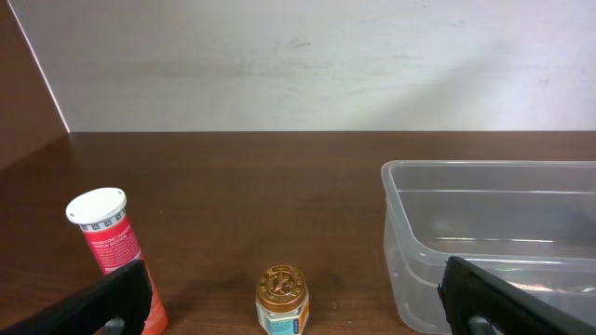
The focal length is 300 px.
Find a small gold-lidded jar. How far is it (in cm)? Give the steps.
Location: (282, 291)
Edge pixels: (256, 300), (308, 300)
Size in the image = 308 - 256 = 52 px
Physical size ≈ 4.2 cm
Distance = focal length * physical size / size in the image = 300 * 4.2 / 52 = 24.2 cm
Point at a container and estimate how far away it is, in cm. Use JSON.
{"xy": [499, 213], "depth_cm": 31.5}
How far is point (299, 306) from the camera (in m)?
0.24
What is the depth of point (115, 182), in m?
0.49
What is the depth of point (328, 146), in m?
0.58
